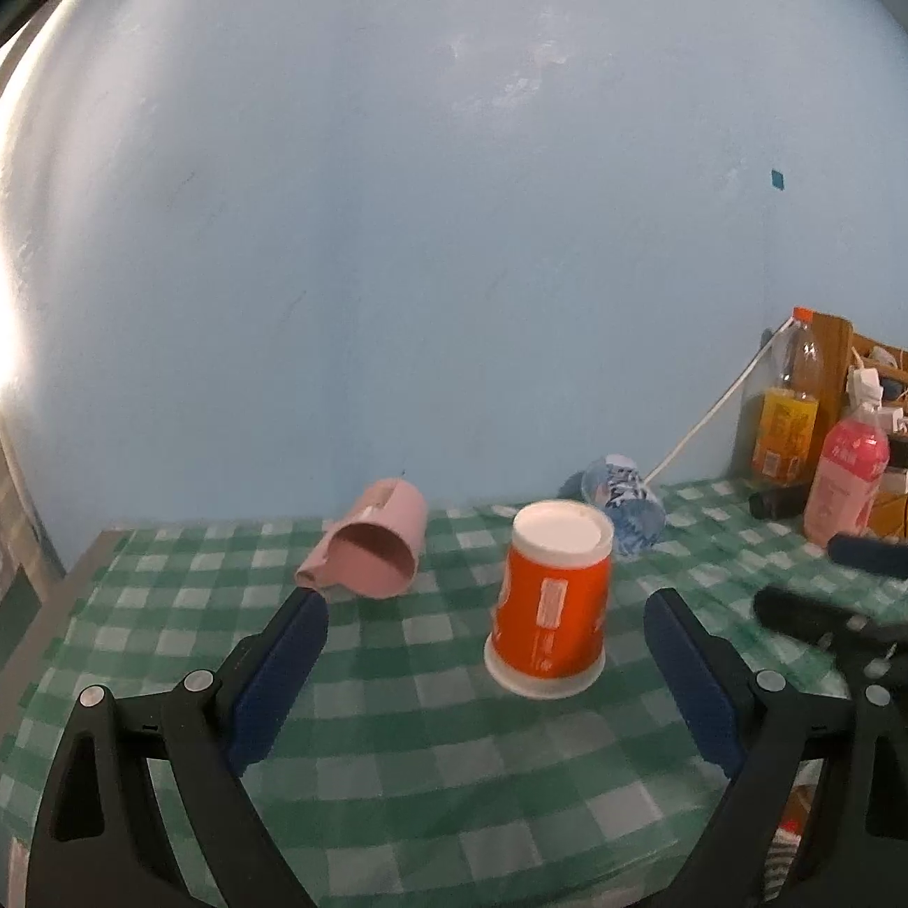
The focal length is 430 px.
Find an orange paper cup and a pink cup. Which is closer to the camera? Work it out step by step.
Orange paper cup: at (546, 641), depth ≈ 24.0 cm
Pink cup: at (371, 553), depth ≈ 37.2 cm
Comparison: 24.0 < 37.2
Closer to the camera: orange paper cup
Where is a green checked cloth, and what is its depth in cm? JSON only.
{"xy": [406, 783], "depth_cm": 18.9}
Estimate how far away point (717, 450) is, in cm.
56.3
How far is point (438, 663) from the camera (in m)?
0.28
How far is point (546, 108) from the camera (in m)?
0.34
